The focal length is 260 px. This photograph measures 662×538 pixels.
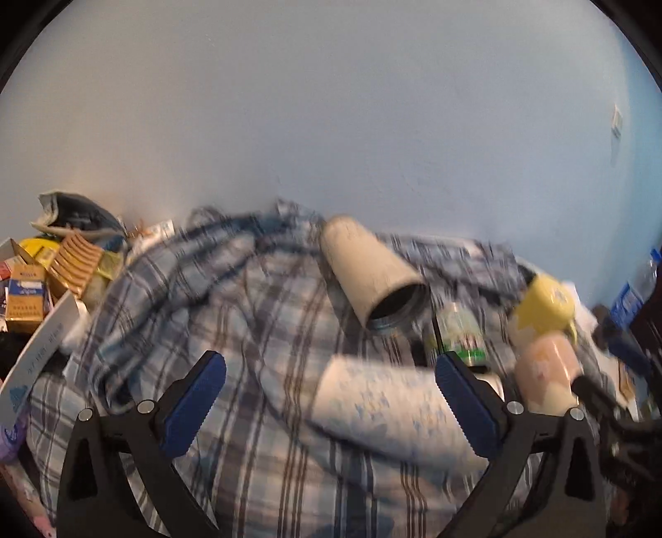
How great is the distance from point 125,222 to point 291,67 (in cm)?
40.9

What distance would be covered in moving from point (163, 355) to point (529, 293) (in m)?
0.437

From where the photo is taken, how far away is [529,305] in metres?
0.263

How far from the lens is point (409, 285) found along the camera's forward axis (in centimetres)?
28.4

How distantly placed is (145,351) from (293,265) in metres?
0.231

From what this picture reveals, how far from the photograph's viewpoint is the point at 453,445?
0.127 meters

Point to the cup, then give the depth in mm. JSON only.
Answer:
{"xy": [385, 410], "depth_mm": 148}

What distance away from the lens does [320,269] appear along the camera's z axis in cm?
36.1

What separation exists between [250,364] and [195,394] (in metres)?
0.155

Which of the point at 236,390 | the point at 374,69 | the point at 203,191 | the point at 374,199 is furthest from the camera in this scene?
the point at 374,199

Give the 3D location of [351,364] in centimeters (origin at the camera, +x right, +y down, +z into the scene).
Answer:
(1.5, 6.0, 17.2)

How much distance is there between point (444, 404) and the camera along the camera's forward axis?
5.43 inches

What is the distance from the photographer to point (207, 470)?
0.478 feet

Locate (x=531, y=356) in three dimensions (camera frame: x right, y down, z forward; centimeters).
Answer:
(21.8, 8.4, 20.3)

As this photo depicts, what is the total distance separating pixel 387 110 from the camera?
322 mm

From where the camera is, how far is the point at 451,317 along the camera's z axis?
0.759 ft

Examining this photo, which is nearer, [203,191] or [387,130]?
[387,130]

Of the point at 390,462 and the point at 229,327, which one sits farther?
the point at 229,327
